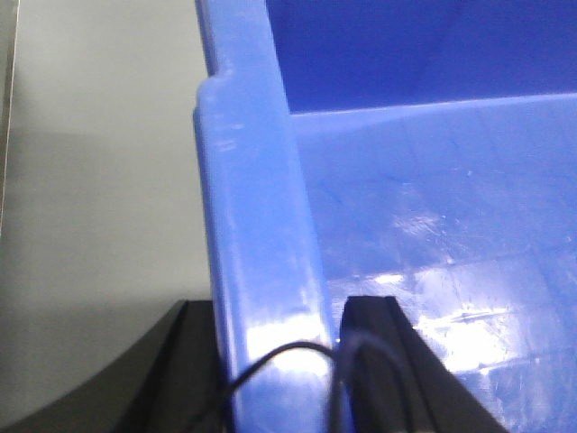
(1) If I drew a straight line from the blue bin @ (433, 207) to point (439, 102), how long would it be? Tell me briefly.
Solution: Close to 3.2 inches.
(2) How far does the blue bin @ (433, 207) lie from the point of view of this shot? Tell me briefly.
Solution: About 11.6 inches from the camera.
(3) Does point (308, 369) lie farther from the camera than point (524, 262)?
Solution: No
